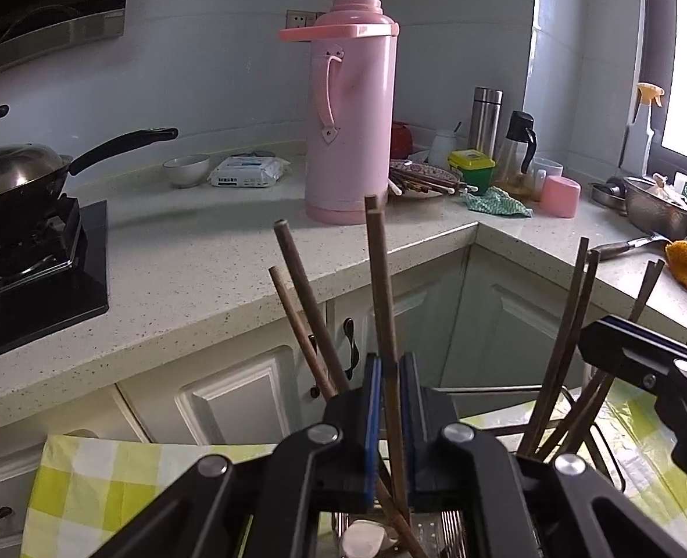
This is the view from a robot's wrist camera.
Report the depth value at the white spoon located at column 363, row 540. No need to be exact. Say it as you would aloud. five inches
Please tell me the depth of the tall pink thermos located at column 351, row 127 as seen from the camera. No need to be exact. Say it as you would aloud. nineteen inches
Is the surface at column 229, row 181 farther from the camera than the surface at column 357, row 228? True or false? true
